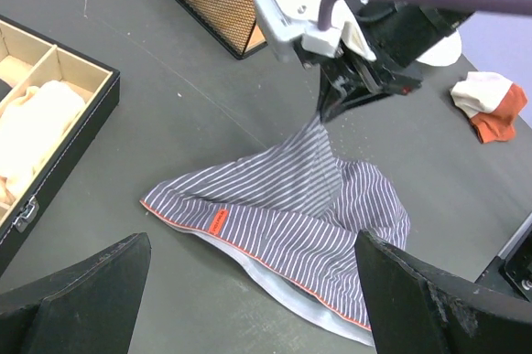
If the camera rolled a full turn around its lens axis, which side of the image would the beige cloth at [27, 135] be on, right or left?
Left.
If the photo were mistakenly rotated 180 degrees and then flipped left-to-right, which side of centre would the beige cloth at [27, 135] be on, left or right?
Left.
